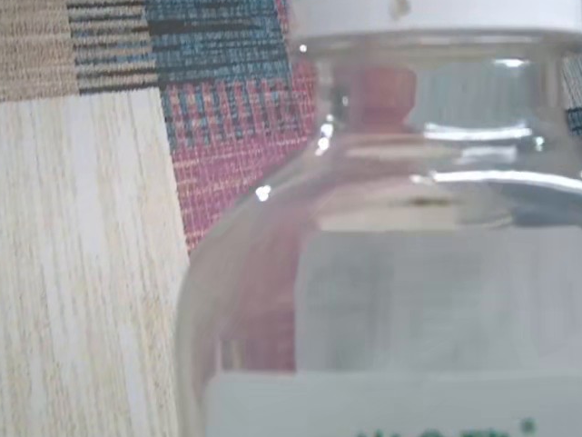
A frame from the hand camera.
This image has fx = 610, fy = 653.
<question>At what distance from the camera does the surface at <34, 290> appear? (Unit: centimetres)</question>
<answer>55.7</answer>
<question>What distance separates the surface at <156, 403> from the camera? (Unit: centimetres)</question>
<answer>56.2</answer>
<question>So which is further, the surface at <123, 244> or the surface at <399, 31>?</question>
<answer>surface at <123, 244></answer>
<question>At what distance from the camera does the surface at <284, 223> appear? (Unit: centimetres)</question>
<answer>7.8</answer>
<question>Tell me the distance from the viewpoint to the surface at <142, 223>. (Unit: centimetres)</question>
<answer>58.6</answer>
